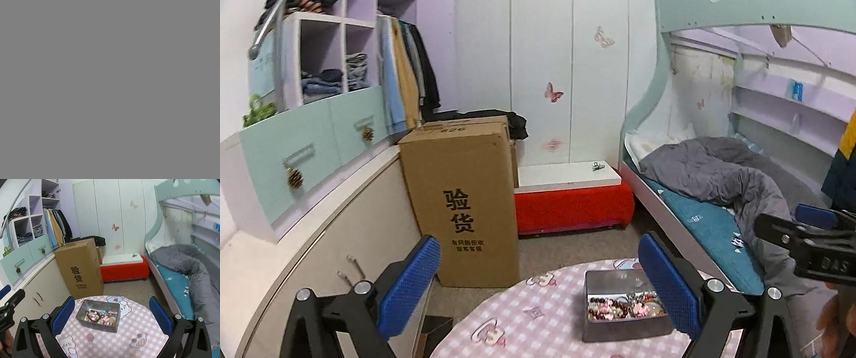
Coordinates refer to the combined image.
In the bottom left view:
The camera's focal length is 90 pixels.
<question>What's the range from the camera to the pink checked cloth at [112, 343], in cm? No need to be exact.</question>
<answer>24</answer>
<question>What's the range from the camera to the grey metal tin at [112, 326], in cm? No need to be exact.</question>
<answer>24</answer>
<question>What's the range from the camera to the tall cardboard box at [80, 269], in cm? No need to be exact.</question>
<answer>103</answer>
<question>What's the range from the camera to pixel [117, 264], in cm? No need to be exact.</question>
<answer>143</answer>
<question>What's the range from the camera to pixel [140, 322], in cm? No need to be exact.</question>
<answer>29</answer>
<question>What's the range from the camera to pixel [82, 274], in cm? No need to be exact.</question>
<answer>106</answer>
